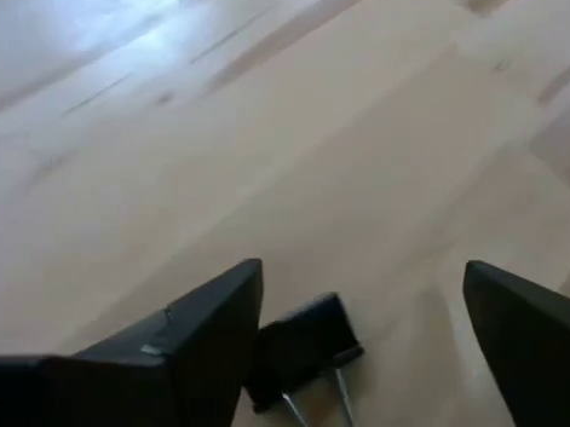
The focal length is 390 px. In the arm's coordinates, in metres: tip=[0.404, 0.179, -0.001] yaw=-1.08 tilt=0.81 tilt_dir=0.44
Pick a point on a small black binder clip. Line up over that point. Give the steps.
Small black binder clip: at (303, 347)
Going straight down, the gripper lands at: (367, 290)
Offset right in the image ~ -0.018 m
Offset up in the image ~ -0.017 m
Image right, in the arm's axes = (cos(yaw), sin(yaw)) = (cos(-1.08), sin(-1.08)) = (0.471, -0.882)
Image up, in the arm's axes = (-sin(yaw), cos(yaw)) = (0.882, 0.471)
Move = offset right * image right + offset up * image up = -0.018 * (0.471, -0.882) + (-0.017) * (0.882, 0.471) = (-0.023, 0.008) m
New position = tip + move = (0.404, 0.179) + (-0.023, 0.008) = (0.381, 0.187) m
Length of the move = sqrt((-0.023)**2 + 0.008**2) = 0.024 m
Lined up before the move (within 0.02 m)? 0.024 >= 0.02, so no
